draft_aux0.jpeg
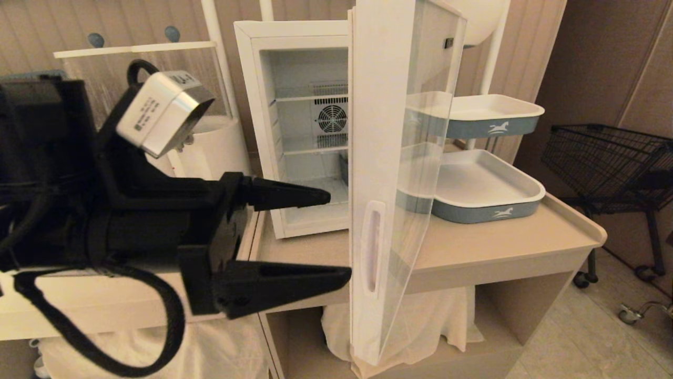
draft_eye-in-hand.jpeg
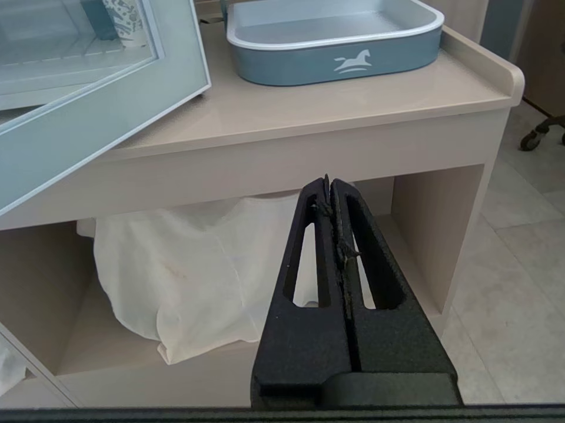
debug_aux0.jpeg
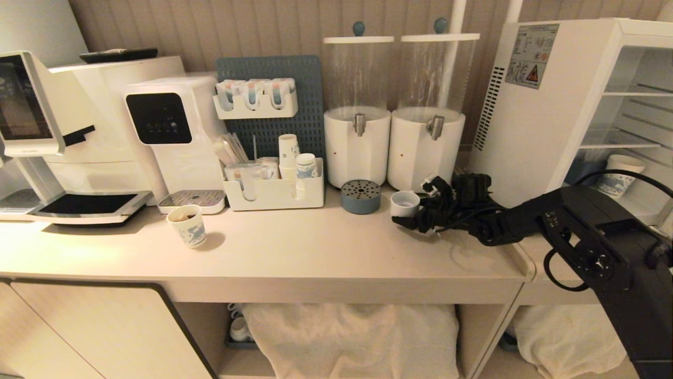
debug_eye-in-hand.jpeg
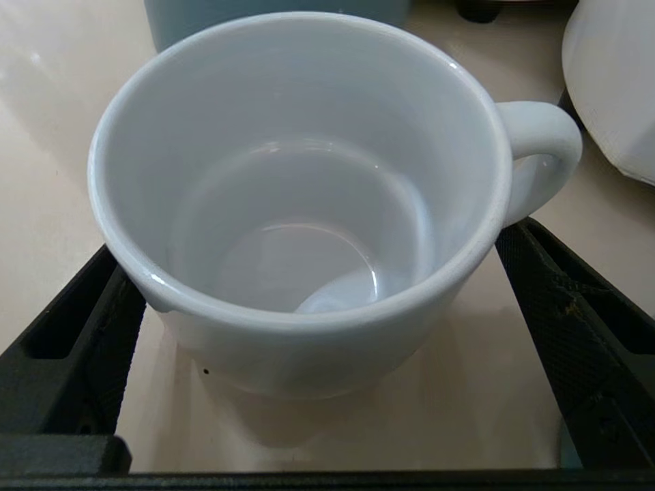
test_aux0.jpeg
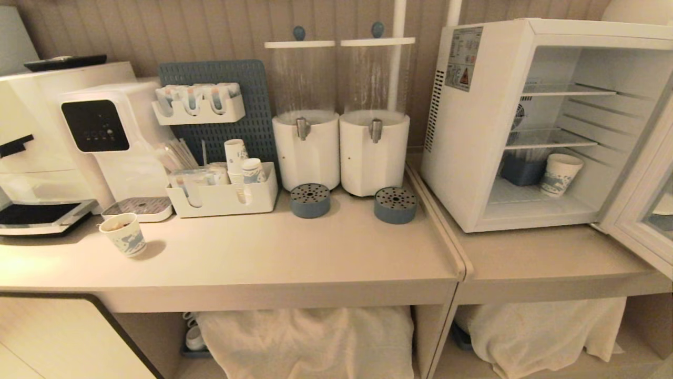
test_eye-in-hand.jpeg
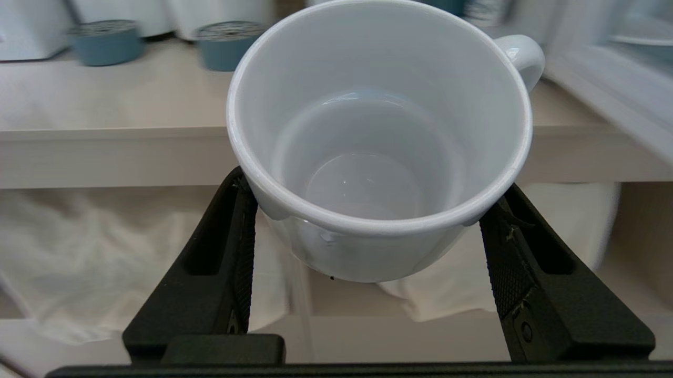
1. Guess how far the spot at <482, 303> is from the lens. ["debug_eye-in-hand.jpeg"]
6.1 inches
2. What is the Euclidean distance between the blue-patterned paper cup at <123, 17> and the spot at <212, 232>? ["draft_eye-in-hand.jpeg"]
14.4 inches
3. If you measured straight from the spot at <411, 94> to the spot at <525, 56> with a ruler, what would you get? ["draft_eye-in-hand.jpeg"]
85.2 inches
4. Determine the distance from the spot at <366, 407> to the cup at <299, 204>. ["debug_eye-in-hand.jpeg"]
2.6 inches
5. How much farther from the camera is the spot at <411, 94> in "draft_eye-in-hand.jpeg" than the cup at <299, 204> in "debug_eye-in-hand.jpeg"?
14.7 inches
